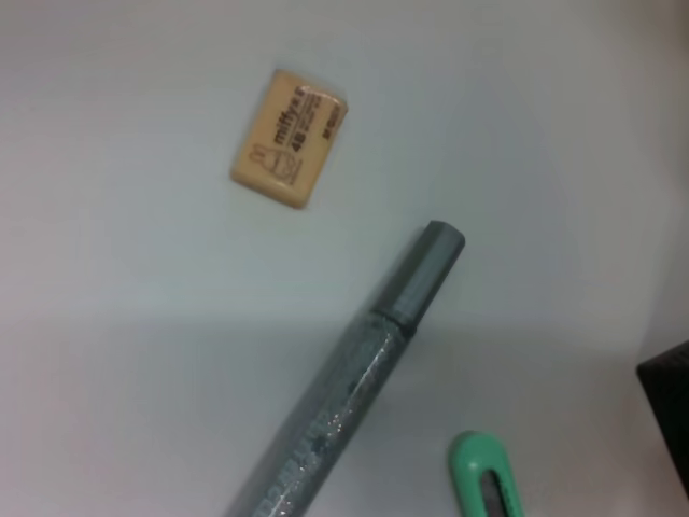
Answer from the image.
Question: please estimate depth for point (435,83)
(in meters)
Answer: The depth is 0.201 m.

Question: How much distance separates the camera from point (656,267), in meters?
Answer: Approximately 0.210 m.

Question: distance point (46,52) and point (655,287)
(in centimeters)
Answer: About 19.1 cm, straight-line.

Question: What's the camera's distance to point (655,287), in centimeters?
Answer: About 20.9 cm.

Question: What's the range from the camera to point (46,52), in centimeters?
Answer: That's 17.4 cm.

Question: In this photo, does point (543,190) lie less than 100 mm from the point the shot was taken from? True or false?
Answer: False.

